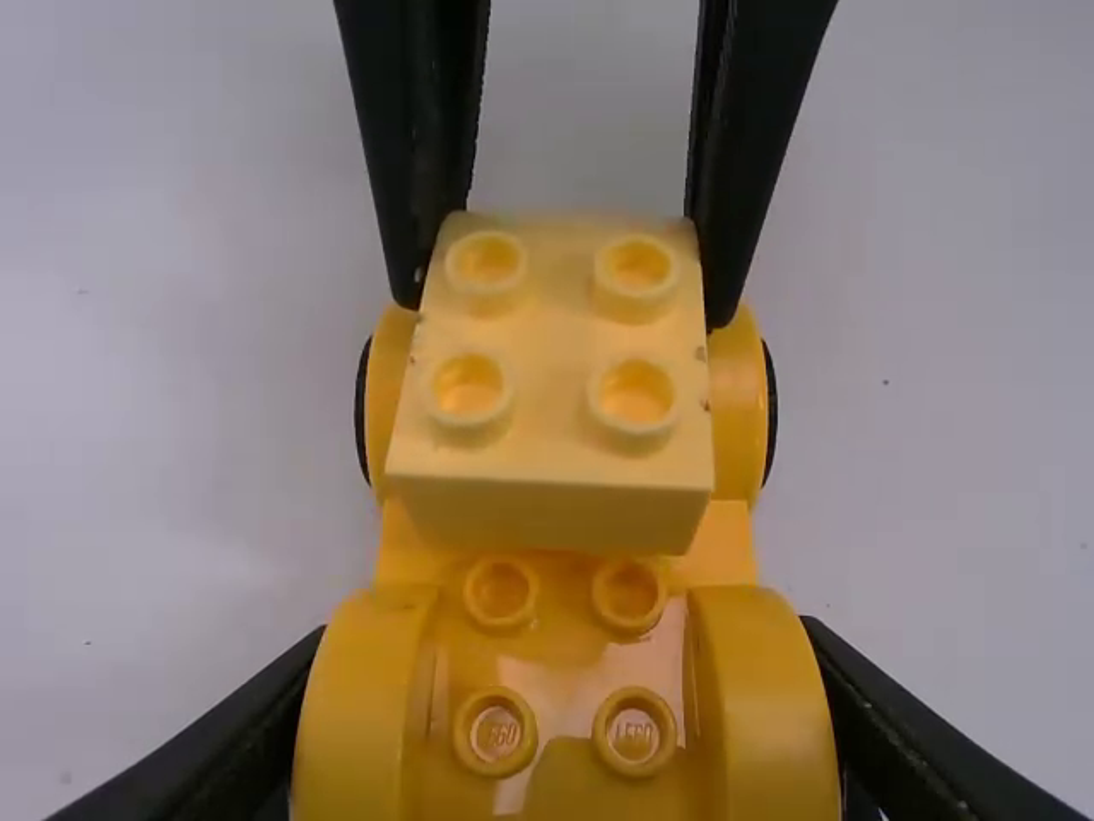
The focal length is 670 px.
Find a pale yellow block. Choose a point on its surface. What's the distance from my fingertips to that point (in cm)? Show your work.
Where the fingertips would meet: at (565, 659), depth ≈ 9.5 cm
Pale yellow block: at (558, 377), depth ≈ 7.0 cm
Ahead = object depth − fingertip depth = 7.0 − 9.5 = -2.5 cm
Right of the fingertips ≈ -0.1 cm
Down from the fingertips ≈ -3.9 cm
Straight-line distance = √(ahead² + right² + down²) = √((-2.5)² + (-0.1)² + (-3.9)²) = 4.6 cm
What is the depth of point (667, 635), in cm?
8.3
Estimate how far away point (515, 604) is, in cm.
8.3
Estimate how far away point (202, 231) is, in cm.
14.2
